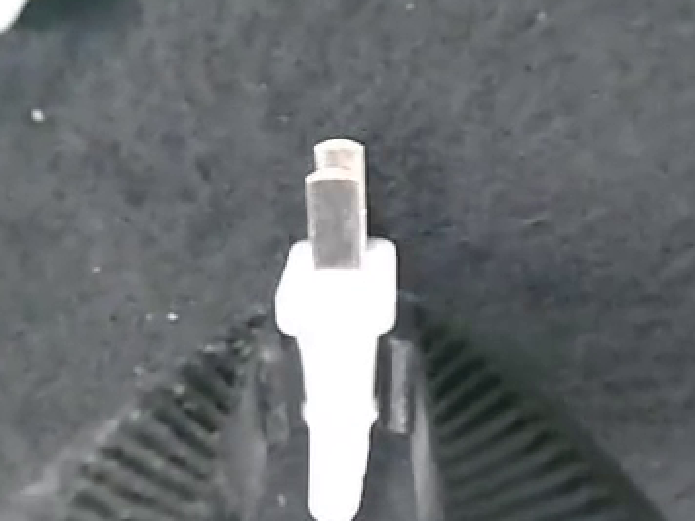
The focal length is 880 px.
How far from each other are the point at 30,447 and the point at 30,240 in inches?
1.39

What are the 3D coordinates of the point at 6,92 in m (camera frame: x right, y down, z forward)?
(-0.044, -0.022, 0.115)

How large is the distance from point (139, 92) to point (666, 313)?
79 millimetres

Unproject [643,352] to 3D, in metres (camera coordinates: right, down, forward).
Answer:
(0.043, 0.013, 0.128)

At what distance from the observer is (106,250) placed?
12.4cm

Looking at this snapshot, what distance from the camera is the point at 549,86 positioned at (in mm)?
112

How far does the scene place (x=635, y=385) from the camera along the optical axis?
0.429 feet

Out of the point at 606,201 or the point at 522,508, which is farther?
the point at 606,201

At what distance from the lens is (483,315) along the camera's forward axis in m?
0.126

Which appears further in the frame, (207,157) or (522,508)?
(207,157)

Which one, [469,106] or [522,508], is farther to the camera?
[469,106]

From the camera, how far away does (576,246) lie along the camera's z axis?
0.121 m

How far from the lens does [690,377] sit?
13.0 cm

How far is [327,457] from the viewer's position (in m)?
0.126

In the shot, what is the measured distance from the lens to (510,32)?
0.109 metres

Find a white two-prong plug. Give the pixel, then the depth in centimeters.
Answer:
(336, 278), 11.2 centimeters

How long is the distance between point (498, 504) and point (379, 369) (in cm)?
3.2

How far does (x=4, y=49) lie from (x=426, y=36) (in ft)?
0.174
